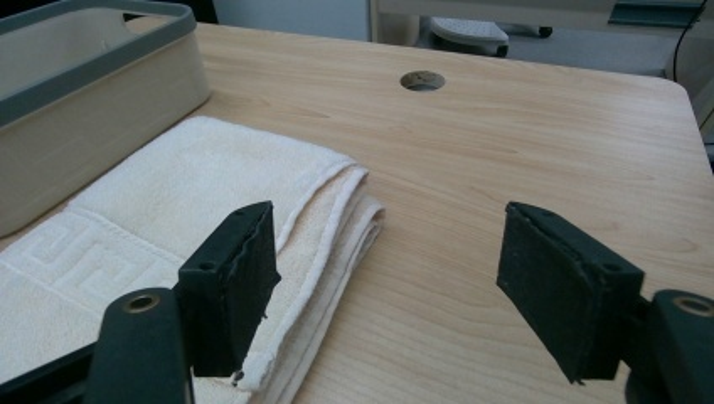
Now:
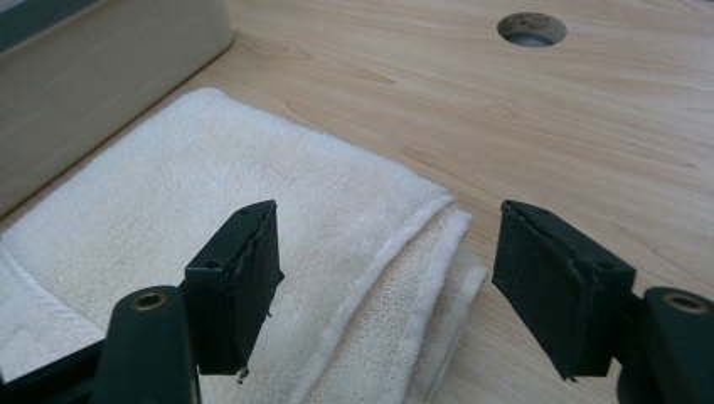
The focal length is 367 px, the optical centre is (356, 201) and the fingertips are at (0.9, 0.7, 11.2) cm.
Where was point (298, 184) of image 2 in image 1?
[265, 159]
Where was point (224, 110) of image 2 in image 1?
[216, 124]
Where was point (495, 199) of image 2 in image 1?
[396, 178]
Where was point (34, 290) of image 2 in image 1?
[103, 221]
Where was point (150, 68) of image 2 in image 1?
[151, 113]
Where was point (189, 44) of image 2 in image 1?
[179, 97]
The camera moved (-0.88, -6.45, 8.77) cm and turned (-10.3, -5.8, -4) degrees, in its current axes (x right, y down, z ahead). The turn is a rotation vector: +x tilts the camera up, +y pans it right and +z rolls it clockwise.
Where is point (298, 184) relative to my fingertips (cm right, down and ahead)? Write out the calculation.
Same point in image 1: (265, 159)
Lens distortion: small
With the camera's turn undone = (265, 159) rotated by (10.3, 5.8, 4) degrees = (306, 86)
Parallax in y = 86 - 184 = -98 px
Pixels from centre = 86 - 201 = -115 px
Depth = (focal length × move down - pixels from centre × move ahead) / parallax = (367 × (-6.45) - (-115) × 8.77) / (-98) = (-2367.15 - (-1008.55)) / (-98) = -1358.6 / (-98) = 13.9 cm
Right of the camera = (x - centre x) × depth / focal length = (298 - 356) × 13.9 / 367 = -2.2 cm
Down from the camera = (y - centre y) × depth / focal length = (184 - 201) × 13.9 / 367 = -0.6 cm
From the fingertips = (right, down, depth) - fingertips = (-2.2, -0.6, 13.9) - (0.9, 0.7, 11.2) = (-3.1, -1.3, 2.7) cm
Is that point where the fingertips would close? no
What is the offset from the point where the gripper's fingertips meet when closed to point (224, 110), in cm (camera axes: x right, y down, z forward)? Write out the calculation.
Same point in image 1: (216, 124)
Lens distortion: small
With the camera's turn undone = (216, 124) rotated by (10.3, 5.8, 4) degrees = (259, 47)
Parallax in y = 47 - 110 = -63 px
Pixels from centre = 47 - 201 = -154 px
Depth = (focal length × move down - pixels from centre × move ahead) / parallax = (367 × (-6.45) - (-154) × 8.77) / (-63) = (-2367.15 - (-1350.58)) / (-63) = -1016.57 / (-63) = 16.1 cm
Right of the camera = (x - centre x) × depth / focal length = (224 - 356) × 16.1 / 367 = -5.8 cm
Down from the camera = (y - centre y) × depth / focal length = (110 - 201) × 16.1 / 367 = -4.0 cm
From the fingertips = (right, down, depth) - fingertips = (-5.8, -4.0, 16.1) - (0.9, 0.7, 11.2) = (-6.7, -4.7, 4.9) cm
Is that point where the fingertips would close? no
